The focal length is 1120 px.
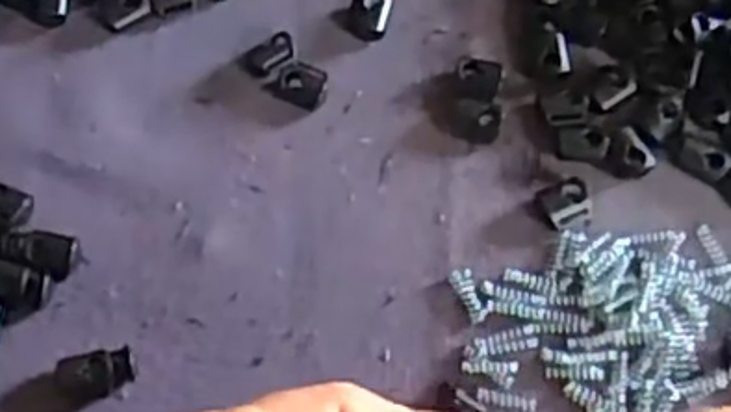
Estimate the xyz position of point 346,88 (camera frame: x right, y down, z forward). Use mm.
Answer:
(-6, -36, 335)

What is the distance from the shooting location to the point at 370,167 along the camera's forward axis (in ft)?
1.071

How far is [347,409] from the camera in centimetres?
25.1

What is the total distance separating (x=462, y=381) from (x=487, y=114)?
0.078 meters

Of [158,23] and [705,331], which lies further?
[158,23]

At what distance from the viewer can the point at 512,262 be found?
0.316 metres

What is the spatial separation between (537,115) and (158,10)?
0.120m

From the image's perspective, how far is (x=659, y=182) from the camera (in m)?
0.325

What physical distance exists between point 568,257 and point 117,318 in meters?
0.126

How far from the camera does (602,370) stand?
304mm

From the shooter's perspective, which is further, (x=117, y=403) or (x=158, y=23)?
(x=158, y=23)

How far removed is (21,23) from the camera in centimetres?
34.1

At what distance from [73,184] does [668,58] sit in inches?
7.08

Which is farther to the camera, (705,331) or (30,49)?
(30,49)

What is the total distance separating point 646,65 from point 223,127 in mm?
128

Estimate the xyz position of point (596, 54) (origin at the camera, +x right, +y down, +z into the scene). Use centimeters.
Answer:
(7.0, -4.6, 33.8)

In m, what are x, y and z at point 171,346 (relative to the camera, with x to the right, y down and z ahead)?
(-0.053, 0.038, 0.307)

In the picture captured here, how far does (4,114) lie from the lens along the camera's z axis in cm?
33.1

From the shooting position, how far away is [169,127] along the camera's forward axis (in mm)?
330

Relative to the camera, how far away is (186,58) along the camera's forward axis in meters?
0.339

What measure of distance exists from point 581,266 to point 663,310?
25 mm
